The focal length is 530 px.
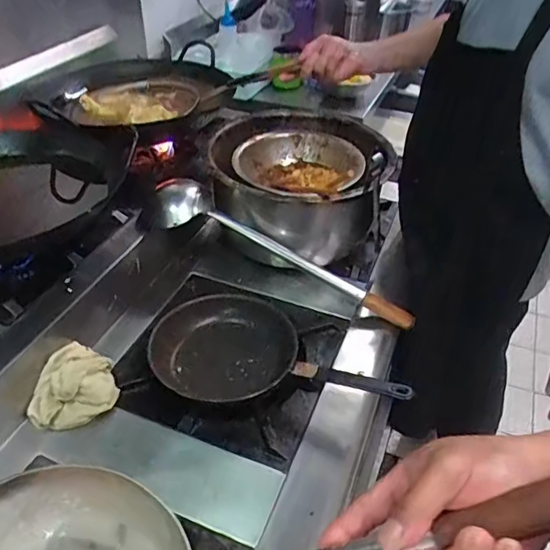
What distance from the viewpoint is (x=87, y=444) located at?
68.1 cm

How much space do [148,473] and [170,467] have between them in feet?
0.089

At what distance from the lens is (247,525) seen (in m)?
0.625

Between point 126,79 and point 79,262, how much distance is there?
0.501 meters

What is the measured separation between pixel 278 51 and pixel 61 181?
0.805m

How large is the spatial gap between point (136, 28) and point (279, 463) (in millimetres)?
1284

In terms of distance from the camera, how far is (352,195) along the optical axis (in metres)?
0.859

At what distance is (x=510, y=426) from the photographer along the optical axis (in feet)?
5.426

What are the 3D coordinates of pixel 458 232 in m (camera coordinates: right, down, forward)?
(0.342, -0.080, 0.984)

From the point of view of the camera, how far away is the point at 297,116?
1087mm

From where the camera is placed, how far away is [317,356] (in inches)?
32.17

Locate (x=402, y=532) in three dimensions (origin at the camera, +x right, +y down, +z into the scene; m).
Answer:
(0.080, 0.163, 0.334)

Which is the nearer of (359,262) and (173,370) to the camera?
(173,370)

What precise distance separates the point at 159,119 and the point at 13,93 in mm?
315

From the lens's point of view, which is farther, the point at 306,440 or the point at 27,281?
the point at 27,281

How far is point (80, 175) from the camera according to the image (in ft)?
3.222

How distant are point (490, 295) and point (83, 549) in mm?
905

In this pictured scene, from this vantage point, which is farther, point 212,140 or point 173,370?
point 212,140

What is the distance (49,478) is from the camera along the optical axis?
22.37 inches

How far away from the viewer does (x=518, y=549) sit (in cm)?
31.1

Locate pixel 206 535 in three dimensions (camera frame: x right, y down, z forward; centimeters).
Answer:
(-7.9, 30.0, 60.8)

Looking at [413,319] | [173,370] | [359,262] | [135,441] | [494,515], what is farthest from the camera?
[359,262]

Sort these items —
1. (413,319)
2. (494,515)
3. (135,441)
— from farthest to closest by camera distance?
1. (413,319)
2. (135,441)
3. (494,515)
